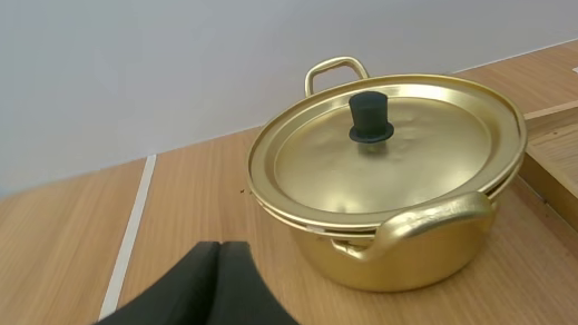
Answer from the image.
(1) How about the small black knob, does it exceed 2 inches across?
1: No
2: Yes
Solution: 1
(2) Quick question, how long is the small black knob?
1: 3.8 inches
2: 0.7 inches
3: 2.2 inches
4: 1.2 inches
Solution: 4
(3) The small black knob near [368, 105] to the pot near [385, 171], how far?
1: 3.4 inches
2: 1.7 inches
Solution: 2
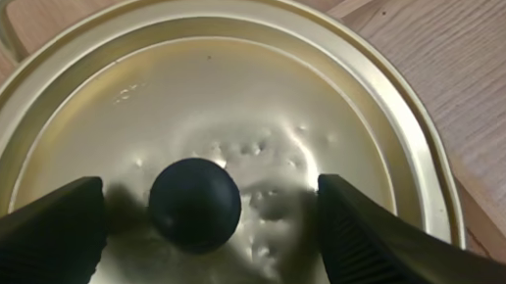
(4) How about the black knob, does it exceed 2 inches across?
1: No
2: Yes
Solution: 1
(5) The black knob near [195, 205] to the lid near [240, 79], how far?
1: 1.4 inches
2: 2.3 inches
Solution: 2
